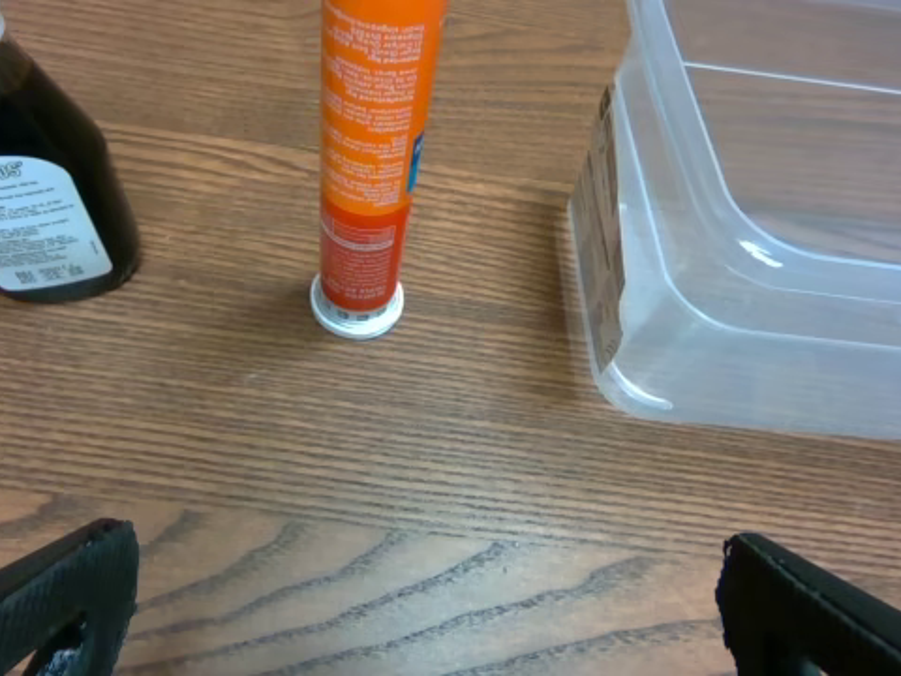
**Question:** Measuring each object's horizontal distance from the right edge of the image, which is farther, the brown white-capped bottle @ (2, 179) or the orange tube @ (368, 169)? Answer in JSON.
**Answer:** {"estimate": "the brown white-capped bottle"}

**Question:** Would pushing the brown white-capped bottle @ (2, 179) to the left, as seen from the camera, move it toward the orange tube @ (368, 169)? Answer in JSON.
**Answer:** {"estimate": "no"}

